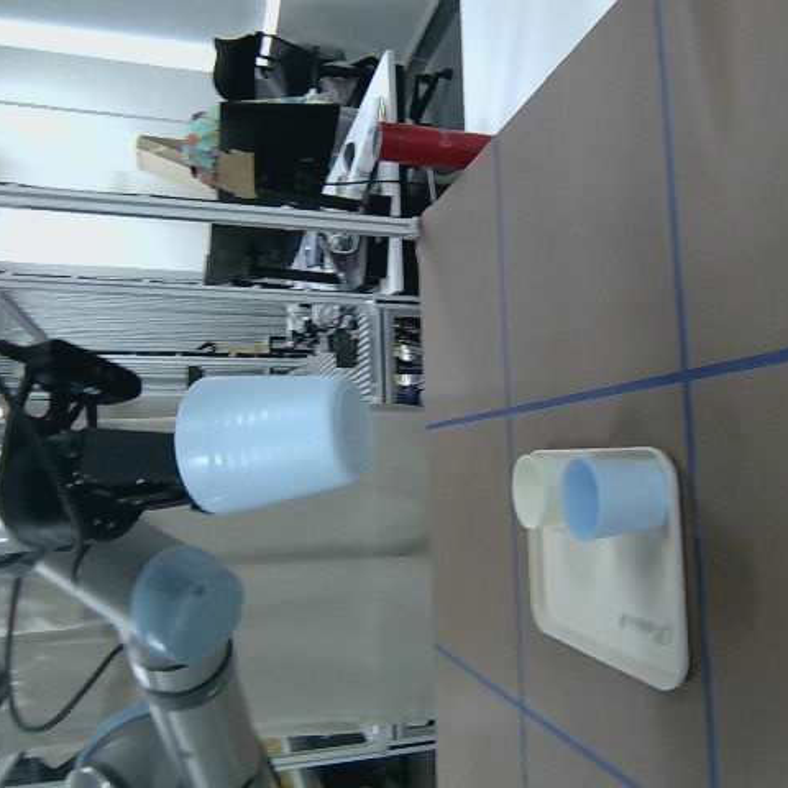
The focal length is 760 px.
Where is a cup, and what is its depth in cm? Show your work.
Location: (614, 496)
Edges: (562, 498), (668, 498)
Span in the image = 668 − 562 = 106 px
Actual span ≈ 9.6 cm
Depth = focal length × actual span ÷ span in the image = 760 × 9.6 ÷ 106 = 68.8 cm
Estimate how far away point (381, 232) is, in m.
1.428
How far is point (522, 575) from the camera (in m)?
1.009
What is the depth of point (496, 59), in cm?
135.5
